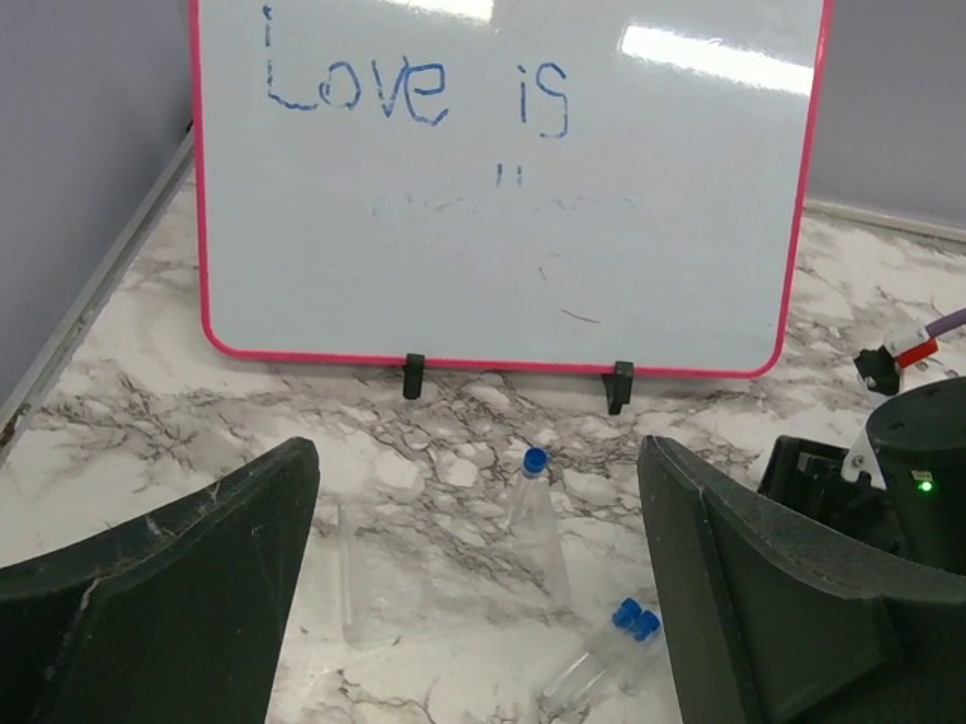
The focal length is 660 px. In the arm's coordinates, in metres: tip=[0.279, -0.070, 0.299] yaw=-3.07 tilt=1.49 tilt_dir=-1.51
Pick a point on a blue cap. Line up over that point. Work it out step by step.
Blue cap: pixel (625, 617)
Spot straight below the gripper: (430, 682)
Error right in the picture: about 0.118 m
Error up in the picture: about 0.036 m
Picture right, in the arm's axes = (cos(yaw), sin(yaw)) = (cos(-3.07), sin(-3.07)) = (-0.997, -0.072)
Picture up, in the arm's axes = (-sin(yaw), cos(yaw)) = (0.072, -0.997)
Move = error right * picture right + error up * picture up = 0.118 * (-0.997, -0.072) + 0.036 * (0.072, -0.997) = (-0.115, -0.044) m
Goal = tip + move = (0.279, -0.070) + (-0.115, -0.044) = (0.164, -0.114) m
Distance to move = sqrt((-0.115)^2 + (-0.044)^2) = 0.123 m
Lined up before moving (within 0.02 m)? 0.123 >= 0.02, so no
